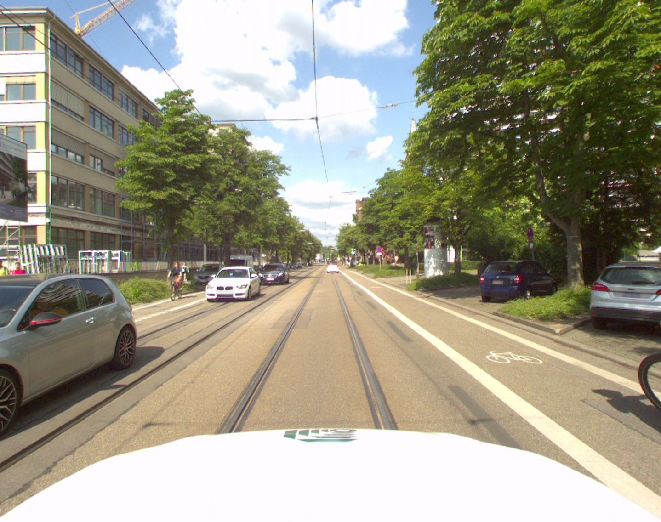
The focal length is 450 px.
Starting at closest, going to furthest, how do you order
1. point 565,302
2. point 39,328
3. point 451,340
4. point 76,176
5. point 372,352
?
point 39,328, point 372,352, point 451,340, point 565,302, point 76,176

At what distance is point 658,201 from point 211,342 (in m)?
18.0

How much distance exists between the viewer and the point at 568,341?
855 cm

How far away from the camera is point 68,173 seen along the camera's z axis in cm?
3688

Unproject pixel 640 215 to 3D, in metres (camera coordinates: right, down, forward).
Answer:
(12.46, -1.81, 18.41)

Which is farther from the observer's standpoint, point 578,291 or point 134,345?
point 578,291

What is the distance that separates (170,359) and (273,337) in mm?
2386

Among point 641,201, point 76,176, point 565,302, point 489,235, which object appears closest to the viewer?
point 565,302

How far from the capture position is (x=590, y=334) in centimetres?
938

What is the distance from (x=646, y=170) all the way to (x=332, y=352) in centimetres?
1544

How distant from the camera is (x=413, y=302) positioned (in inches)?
668

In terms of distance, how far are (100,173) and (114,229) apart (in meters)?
5.85

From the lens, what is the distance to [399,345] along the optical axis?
8020 millimetres

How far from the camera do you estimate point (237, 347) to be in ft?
26.2

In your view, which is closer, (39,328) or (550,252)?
(39,328)

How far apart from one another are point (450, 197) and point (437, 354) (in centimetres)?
1825

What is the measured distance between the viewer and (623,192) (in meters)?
17.9

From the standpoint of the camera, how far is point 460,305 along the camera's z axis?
1542 centimetres

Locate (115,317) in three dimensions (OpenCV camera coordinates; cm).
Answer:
(-300, 78, 612)

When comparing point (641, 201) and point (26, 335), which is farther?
point (641, 201)

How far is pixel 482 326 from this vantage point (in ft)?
35.3

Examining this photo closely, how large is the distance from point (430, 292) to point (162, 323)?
45.5 feet

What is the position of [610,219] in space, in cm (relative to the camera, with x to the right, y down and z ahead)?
(1210, -179, 1979)
